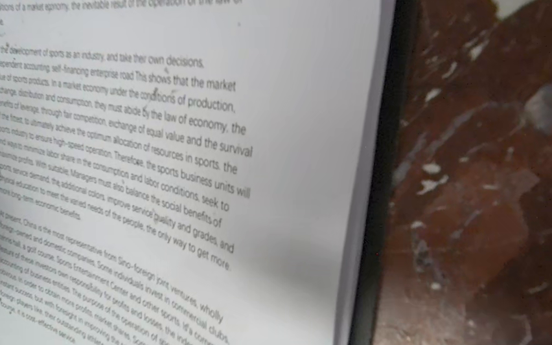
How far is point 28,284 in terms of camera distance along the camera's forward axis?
20.6cm

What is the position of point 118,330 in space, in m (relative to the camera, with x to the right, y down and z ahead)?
(-0.064, 0.060, 0.172)

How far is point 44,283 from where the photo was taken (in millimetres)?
199

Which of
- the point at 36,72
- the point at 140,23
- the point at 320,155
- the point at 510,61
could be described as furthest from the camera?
the point at 36,72

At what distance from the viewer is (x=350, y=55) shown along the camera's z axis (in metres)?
0.110

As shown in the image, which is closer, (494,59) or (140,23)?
(494,59)

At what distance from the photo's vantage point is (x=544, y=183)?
3.73 inches

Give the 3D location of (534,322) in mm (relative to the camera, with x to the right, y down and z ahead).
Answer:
(56, 31, 98)

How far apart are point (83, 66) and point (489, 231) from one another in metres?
0.147

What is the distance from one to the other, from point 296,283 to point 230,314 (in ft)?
0.093

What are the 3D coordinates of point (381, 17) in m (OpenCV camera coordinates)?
(0.024, -0.034, 0.106)

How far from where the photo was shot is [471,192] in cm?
10.2

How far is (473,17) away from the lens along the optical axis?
0.098 m

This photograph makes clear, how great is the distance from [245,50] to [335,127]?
0.035m

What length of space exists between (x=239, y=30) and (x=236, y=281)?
71 millimetres

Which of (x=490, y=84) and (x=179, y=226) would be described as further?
(x=179, y=226)

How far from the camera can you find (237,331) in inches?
5.47

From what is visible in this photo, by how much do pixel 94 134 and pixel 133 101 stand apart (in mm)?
26

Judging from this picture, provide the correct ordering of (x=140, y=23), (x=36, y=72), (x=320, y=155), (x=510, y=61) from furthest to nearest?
(x=36, y=72) > (x=140, y=23) > (x=320, y=155) > (x=510, y=61)

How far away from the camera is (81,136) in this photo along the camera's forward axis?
0.170 m

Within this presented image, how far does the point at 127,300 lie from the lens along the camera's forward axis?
6.58 inches

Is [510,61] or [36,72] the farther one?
[36,72]
